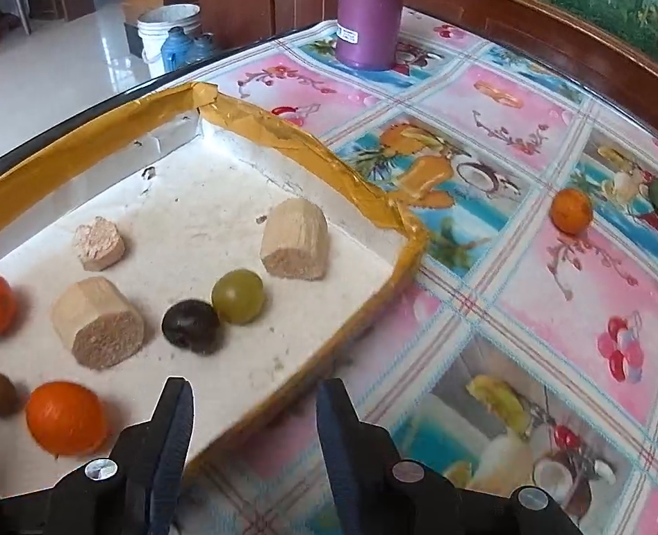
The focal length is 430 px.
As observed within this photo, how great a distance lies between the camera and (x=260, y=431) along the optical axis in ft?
0.55

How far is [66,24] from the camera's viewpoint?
2577 mm

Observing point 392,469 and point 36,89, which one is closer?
point 392,469

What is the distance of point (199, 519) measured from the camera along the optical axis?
0.463 feet

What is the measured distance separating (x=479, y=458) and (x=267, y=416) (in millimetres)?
98

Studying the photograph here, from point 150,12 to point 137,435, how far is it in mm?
2075

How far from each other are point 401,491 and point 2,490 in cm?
17.2

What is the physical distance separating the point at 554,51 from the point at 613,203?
0.88m

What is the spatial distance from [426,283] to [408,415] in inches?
2.92

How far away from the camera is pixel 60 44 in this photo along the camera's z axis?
2.31 m

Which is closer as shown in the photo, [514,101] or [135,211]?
[135,211]

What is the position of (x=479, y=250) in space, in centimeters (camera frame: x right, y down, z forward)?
(9.1, -1.0, 24.6)

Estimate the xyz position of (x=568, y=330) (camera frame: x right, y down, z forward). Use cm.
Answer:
(14.0, 3.4, 21.6)

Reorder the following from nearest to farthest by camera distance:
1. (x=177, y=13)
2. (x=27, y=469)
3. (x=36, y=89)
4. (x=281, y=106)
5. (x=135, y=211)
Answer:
1. (x=27, y=469)
2. (x=135, y=211)
3. (x=281, y=106)
4. (x=177, y=13)
5. (x=36, y=89)

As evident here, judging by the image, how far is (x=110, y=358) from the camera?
171 mm

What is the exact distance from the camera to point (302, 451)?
165 mm

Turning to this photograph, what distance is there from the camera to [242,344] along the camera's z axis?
0.19 m

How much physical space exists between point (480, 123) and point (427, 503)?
34.3 cm

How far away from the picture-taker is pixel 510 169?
0.30 metres

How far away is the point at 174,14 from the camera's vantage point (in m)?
1.59

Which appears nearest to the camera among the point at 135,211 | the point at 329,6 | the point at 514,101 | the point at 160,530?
the point at 160,530

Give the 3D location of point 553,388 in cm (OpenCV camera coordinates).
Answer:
(11.8, 5.9, 19.3)

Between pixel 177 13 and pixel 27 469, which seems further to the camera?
pixel 177 13
